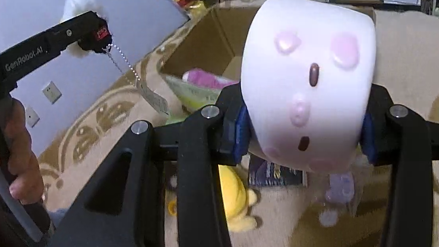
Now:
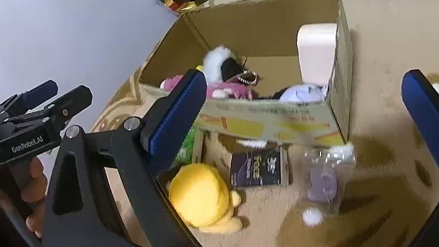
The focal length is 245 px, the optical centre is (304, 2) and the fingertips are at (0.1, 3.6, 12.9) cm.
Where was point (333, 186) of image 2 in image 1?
[351, 189]
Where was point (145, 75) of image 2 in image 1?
[168, 65]
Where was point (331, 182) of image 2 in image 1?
[350, 185]
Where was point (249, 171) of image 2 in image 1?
[269, 171]
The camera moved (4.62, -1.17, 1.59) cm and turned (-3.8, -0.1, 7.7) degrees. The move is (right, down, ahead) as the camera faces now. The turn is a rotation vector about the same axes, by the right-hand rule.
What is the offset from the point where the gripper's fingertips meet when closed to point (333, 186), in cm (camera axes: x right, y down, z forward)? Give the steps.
Same point in image 1: (351, 189)
Lens distortion: too large to triangulate
Depth: about 19.4 cm
Right of the camera: about 2.9 cm
Down from the camera: about 18.5 cm
From the fingertips = (right, down, depth) - fingertips = (2.9, 18.5, 19.4) - (0.1, 3.6, 12.9) = (2.8, 14.9, 6.5) cm
Between the fingers? no
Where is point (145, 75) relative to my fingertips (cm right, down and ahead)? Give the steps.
Same point in image 1: (168, 65)
Lens distortion: too large to triangulate
Depth: about 25.9 cm
Right of the camera: about -20.6 cm
Down from the camera: about 9.4 cm
From the fingertips = (right, down, depth) - fingertips = (-20.6, 9.4, 25.9) - (0.1, 3.6, 12.9) = (-20.7, 5.8, 13.0) cm
Between the fingers? no
